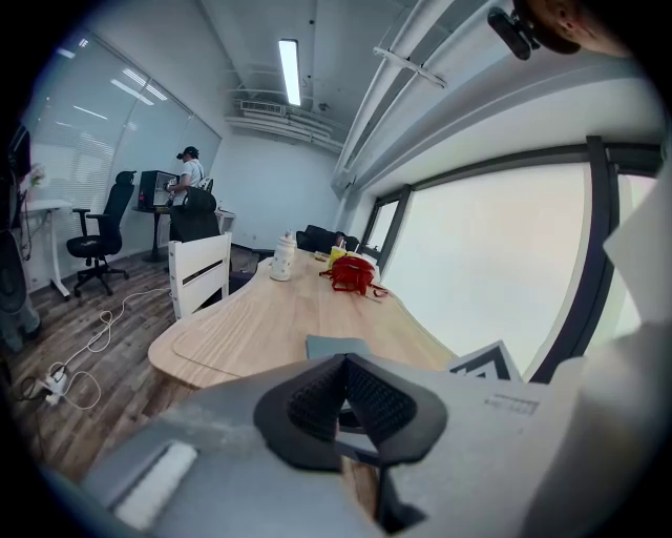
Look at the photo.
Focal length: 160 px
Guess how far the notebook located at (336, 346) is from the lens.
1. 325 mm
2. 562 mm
1
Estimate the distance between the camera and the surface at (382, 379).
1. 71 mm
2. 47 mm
1
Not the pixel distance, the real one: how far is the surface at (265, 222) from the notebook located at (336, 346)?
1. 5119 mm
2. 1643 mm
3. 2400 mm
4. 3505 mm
4
